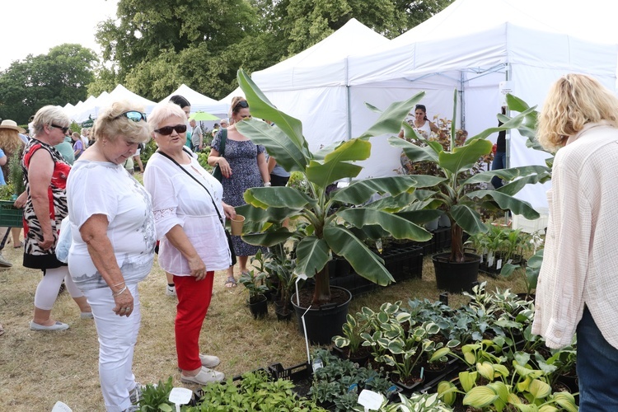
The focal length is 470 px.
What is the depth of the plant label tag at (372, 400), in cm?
197.6
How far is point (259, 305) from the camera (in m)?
4.375
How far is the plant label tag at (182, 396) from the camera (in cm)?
202.5
